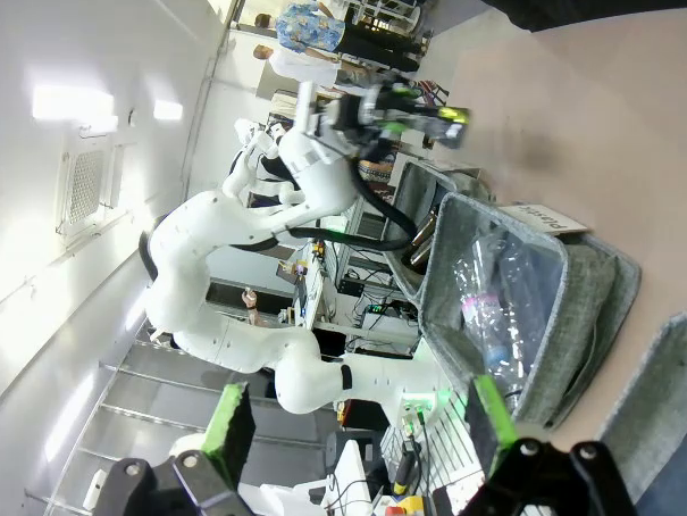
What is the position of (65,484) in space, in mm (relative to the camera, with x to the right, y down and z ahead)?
(-2326, 1855, 2447)

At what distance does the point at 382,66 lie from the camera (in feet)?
13.239

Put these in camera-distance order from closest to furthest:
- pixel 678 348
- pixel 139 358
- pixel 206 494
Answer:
1. pixel 206 494
2. pixel 678 348
3. pixel 139 358

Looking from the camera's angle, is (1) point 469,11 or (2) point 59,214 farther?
(1) point 469,11

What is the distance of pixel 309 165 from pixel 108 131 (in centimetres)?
278.8

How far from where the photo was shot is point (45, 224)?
2163mm

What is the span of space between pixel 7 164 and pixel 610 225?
8.211 ft

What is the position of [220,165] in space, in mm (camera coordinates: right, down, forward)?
(-1693, -1282, 5388)

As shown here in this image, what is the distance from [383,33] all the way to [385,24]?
19.04 inches

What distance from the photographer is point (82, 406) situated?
3.022 meters

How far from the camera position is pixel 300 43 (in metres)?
3.567

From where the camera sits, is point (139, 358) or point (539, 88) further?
point (139, 358)

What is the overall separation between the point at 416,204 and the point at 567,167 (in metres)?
0.460

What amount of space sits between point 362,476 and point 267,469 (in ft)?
9.628

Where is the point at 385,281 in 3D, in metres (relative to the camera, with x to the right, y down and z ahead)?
(0.276, 0.153, 2.676)

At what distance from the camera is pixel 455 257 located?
2.032 feet

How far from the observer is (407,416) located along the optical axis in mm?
930

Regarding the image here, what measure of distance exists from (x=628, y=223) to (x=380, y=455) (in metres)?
1.058

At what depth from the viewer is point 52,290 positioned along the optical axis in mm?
2374

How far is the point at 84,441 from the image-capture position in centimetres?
287.4

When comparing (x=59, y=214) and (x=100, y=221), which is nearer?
(x=59, y=214)

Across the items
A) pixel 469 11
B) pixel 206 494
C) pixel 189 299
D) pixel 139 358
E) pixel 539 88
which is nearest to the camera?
pixel 206 494

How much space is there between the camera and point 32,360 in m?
2.206
